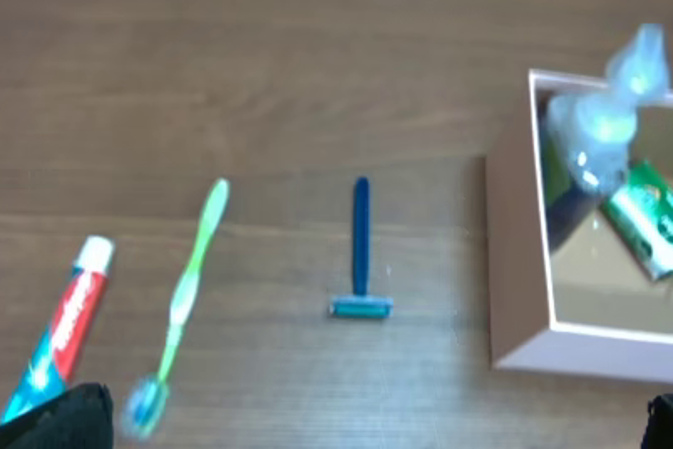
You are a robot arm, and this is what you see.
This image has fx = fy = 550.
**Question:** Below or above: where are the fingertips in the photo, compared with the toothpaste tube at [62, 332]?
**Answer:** Below.

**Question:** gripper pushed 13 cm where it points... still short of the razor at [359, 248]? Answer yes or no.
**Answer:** Yes.

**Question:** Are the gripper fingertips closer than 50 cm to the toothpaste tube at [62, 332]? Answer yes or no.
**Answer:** Yes.

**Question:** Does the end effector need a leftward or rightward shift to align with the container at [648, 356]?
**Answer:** right

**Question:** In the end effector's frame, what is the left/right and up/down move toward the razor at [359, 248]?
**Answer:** Left 1.8 cm and down 12.8 cm.

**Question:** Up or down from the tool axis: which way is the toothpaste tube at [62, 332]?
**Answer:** Down.

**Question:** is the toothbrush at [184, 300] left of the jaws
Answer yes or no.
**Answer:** Yes.

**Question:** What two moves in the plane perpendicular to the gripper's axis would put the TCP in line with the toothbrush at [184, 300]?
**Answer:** Left 13.6 cm and down 14.3 cm.

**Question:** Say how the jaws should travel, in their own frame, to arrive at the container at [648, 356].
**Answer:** Right 16.3 cm, down 14.8 cm and forward 19.0 cm.

